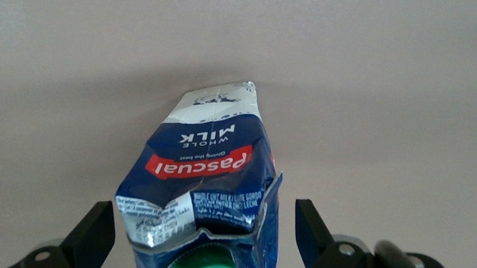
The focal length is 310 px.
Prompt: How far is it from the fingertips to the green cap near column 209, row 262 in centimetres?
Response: 3.9 centimetres

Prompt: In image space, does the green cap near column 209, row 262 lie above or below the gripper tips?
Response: below

